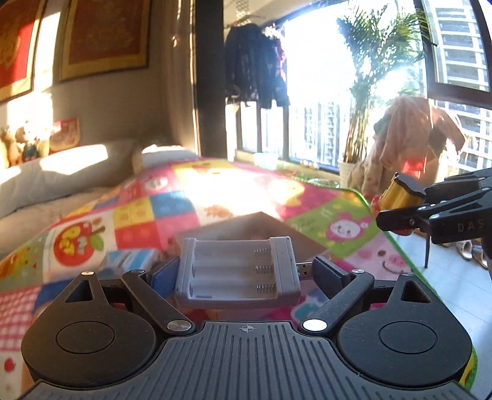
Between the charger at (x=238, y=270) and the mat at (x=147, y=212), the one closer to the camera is the charger.
